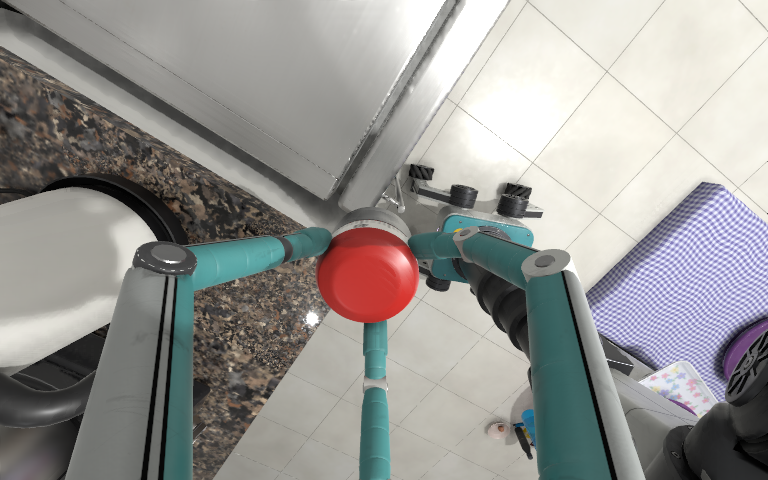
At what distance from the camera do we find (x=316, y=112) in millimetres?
374

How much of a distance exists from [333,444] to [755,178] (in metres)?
2.520

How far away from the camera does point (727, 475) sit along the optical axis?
189 mm

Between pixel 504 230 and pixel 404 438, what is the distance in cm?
157.2

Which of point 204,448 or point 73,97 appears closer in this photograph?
point 73,97

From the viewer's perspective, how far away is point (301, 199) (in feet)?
1.550

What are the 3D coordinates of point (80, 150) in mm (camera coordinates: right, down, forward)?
(-355, -105, 337)

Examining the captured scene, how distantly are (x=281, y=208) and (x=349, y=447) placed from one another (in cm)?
197.9

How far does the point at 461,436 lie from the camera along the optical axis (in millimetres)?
1781

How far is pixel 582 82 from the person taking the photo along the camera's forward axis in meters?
1.103

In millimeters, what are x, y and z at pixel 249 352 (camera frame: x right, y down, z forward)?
(-203, 170, 436)

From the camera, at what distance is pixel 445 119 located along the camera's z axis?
45.51 inches

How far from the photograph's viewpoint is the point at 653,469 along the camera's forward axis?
0.757 ft

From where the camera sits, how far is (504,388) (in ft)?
5.381

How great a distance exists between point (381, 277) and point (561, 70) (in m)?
1.325

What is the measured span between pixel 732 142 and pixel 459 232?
176.0 centimetres

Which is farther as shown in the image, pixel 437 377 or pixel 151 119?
pixel 437 377

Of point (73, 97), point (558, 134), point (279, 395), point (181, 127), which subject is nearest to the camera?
point (73, 97)

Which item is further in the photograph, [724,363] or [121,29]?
[724,363]

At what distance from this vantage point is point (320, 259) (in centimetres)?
16.4

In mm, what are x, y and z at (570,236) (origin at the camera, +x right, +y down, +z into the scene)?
(853, -16, 1318)

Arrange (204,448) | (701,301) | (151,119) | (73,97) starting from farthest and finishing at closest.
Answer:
(701,301), (204,448), (151,119), (73,97)

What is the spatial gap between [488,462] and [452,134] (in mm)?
2026
